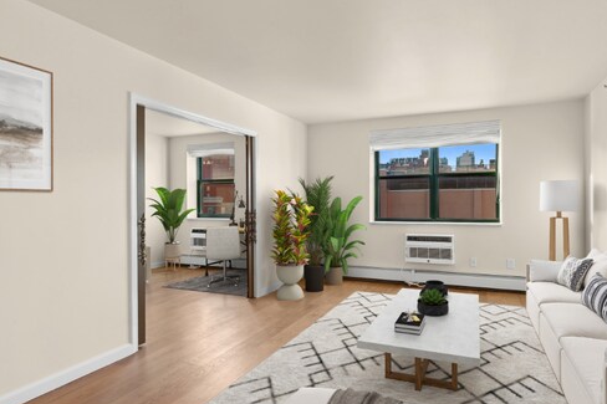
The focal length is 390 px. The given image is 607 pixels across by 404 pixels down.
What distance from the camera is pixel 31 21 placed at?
2544mm

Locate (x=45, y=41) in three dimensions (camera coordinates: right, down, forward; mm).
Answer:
(-1716, -1073, 2627)

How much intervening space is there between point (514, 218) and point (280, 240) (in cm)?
318

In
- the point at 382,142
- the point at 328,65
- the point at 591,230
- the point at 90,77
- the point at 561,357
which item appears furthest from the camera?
the point at 382,142

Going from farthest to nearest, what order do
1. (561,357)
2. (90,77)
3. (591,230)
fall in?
(591,230) > (90,77) > (561,357)

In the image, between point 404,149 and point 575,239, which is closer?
point 575,239

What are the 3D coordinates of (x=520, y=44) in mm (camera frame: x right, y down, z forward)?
(1769, -1288, 3072)

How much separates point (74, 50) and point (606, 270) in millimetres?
4459

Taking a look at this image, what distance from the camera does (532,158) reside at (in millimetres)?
5124

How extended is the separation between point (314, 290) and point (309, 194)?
1.44 metres

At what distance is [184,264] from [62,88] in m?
5.18

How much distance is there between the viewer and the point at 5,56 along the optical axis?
95.4 inches

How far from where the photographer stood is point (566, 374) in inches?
92.8

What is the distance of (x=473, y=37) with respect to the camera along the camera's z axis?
9.69 ft

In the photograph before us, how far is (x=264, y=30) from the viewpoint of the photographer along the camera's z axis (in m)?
2.87

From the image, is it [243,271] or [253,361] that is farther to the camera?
[243,271]

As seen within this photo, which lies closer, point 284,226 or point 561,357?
point 561,357

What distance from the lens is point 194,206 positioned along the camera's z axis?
7798 millimetres

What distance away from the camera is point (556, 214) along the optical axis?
16.1 ft

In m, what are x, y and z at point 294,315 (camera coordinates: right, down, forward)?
(-0.09, 1.22, 4.32)

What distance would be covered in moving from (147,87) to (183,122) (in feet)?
10.1

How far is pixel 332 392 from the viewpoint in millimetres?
1810

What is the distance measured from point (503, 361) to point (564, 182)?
244 cm
